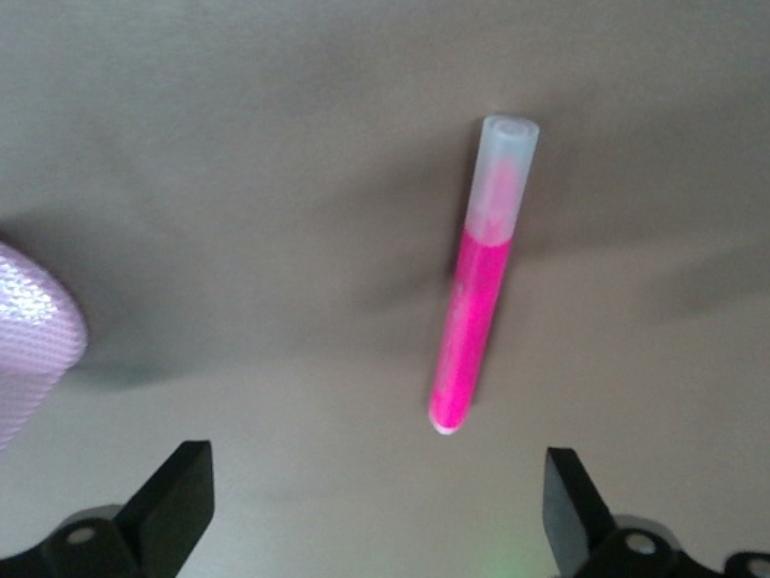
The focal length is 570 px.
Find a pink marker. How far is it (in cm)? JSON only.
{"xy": [475, 294], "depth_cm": 19.4}
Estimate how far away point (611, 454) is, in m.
0.253
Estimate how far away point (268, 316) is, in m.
0.225
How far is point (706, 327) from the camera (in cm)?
20.3
